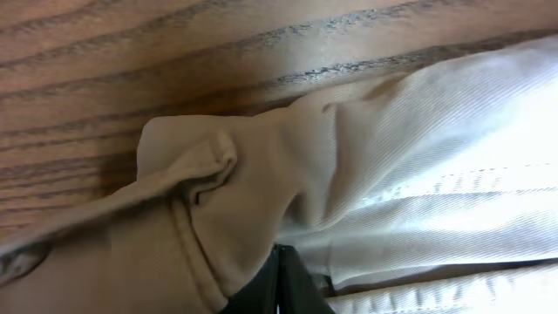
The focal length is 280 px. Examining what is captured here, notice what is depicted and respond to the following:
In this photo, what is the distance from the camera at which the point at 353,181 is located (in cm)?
8.7

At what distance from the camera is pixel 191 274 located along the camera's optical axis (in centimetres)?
9.3

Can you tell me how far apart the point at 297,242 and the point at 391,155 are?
0.043 m

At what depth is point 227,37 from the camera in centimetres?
9.2

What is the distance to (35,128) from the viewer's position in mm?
93

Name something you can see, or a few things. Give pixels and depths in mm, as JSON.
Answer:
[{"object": "beige cloth", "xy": [209, 192], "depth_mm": 94}]

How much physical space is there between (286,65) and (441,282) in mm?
96

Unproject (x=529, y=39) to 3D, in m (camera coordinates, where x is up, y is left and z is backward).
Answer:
(0.041, -0.087, -0.098)

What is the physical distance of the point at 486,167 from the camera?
0.092 metres

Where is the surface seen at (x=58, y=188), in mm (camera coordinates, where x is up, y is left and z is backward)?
(-11, 77, -97)

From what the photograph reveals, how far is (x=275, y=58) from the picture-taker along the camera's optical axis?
0.095 meters

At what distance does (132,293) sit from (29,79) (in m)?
0.078

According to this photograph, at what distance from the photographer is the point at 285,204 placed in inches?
3.49

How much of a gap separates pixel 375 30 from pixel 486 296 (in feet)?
0.337

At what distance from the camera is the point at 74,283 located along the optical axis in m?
0.099
